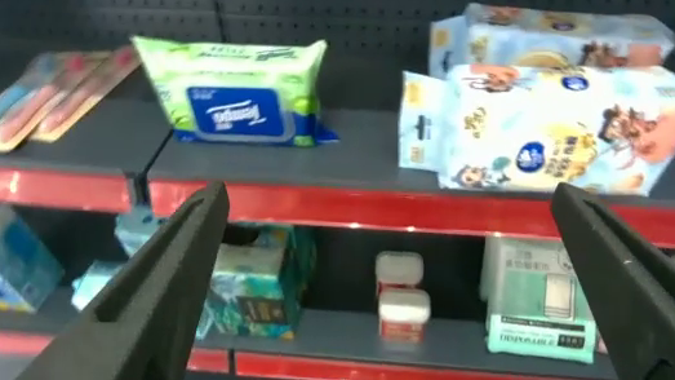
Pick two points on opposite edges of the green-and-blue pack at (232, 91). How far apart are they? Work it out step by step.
Actual size ≈ 9.9 cm
Edges: (231, 140), (234, 44)
Size in pixels = √((234 - 231)² + (140 - 44)²) = 96 px
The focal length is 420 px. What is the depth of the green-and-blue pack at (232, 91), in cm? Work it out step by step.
Distance = focal length × actual size / size in pixels = 420 × 9.9 / 96 = 43.3 cm
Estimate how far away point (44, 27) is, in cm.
63.2
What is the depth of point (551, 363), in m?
0.71
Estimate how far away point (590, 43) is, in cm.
43.7
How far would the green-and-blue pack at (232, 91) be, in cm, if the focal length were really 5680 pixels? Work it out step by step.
Distance = focal length × actual size / size in pixels = 5680 × 9.9 / 96 = 585.8 cm
